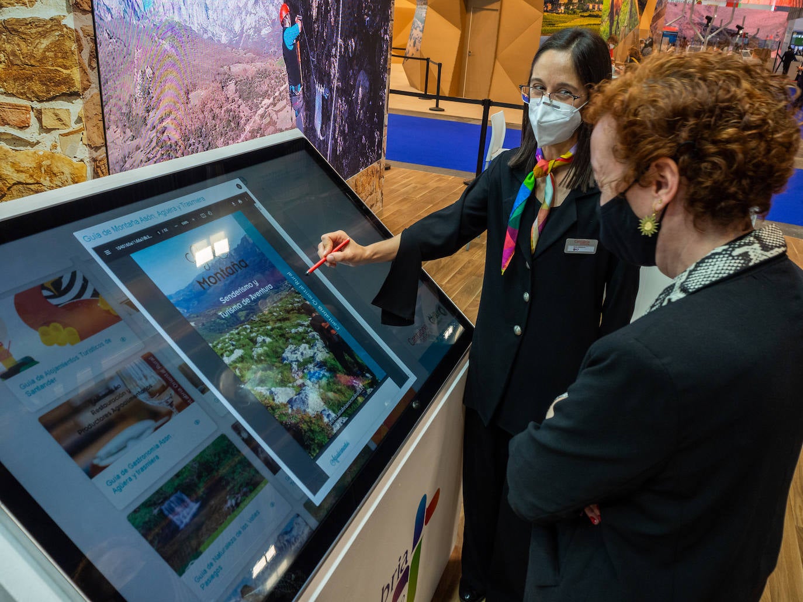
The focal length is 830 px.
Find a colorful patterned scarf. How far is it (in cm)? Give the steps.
Pixel: (526, 194)
Edges: (502, 271), (573, 146)
Apparent size = √((573 − 502)² + (271 − 146)²) = 144 px
True size ≈ 29.4 cm
Depth = focal length × true size ÷ apparent size = 830 × 29.4 ÷ 144 = 169.5 cm
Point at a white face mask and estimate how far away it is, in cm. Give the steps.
Pixel: (553, 122)
Edges: (530, 124), (581, 120)
Apparent size = √((581 − 530)² + (124 − 120)²) = 51 px
True size ≈ 10.5 cm
Depth = focal length × true size ÷ apparent size = 830 × 10.5 ÷ 51 = 170.9 cm
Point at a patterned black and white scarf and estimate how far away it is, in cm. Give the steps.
Pixel: (724, 263)
Edges: (647, 310), (781, 233)
Apparent size = √((781 − 647)² + (310 − 233)²) = 155 px
True size ≈ 21.1 cm
Depth = focal length × true size ÷ apparent size = 830 × 21.1 ÷ 155 = 113.0 cm
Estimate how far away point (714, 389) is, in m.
1.067
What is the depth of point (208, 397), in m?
1.227
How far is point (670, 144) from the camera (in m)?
1.126
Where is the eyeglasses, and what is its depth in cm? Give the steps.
Pixel: (551, 96)
Edges: (519, 88), (581, 97)
Apparent size = √((581 − 519)² + (97 − 88)²) = 63 px
True size ≈ 13.0 cm
Depth = focal length × true size ÷ apparent size = 830 × 13.0 ÷ 63 = 171.3 cm
